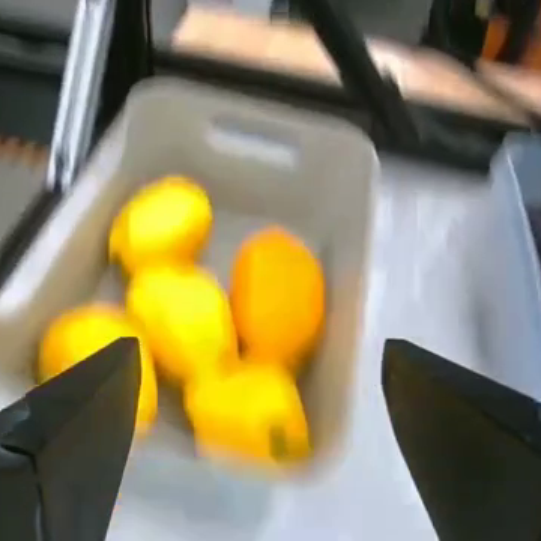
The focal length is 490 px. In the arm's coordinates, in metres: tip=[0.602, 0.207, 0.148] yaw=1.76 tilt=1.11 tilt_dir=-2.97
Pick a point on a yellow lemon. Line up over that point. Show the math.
Yellow lemon: pixel (163, 223)
Spot straight below the gripper: (235, 528)
Offset right in the picture ≈ -0.039 m
Offset up in the picture ≈ 0.139 m
Picture right, in the arm's axes = (cos(yaw), sin(yaw)) = (cos(1.76), sin(1.76)) = (-0.188, 0.982)
Picture up, in the arm's axes = (-sin(yaw), cos(yaw)) = (-0.982, -0.188)
Move = offset right × picture right + offset up × picture up = -0.039 × (-0.188, 0.982) + 0.139 × (-0.982, -0.188) = (-0.129, -0.064) m
New position = tip + move = (0.602, 0.207) + (-0.129, -0.064) = (0.473, 0.143) m
Distance to move = √((-0.129)² + (-0.064)²) = 0.144 m
Lined up before the move (within 0.02 m)? 0.144 ≥ 0.02, so no
